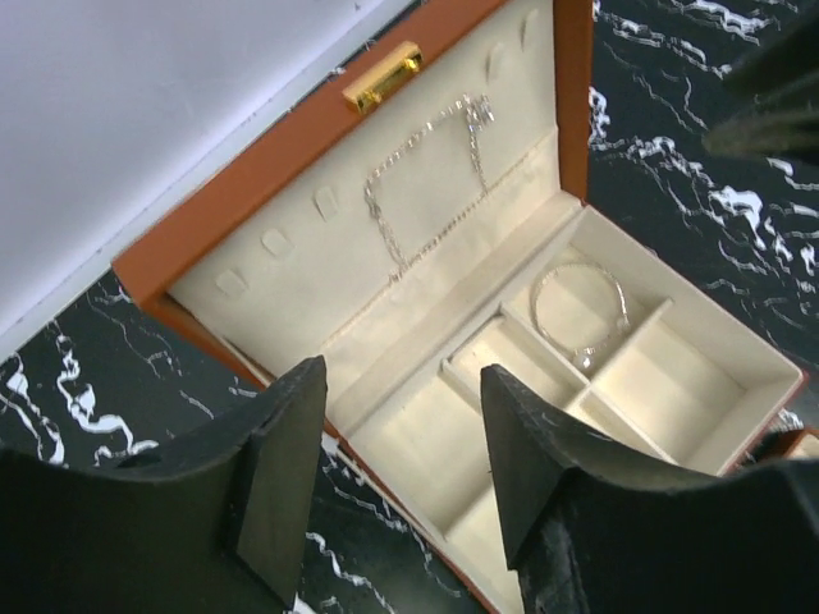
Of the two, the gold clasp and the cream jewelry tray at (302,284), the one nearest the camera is the gold clasp.
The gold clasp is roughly 0.012 metres across.
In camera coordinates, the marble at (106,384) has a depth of 0.388 metres.
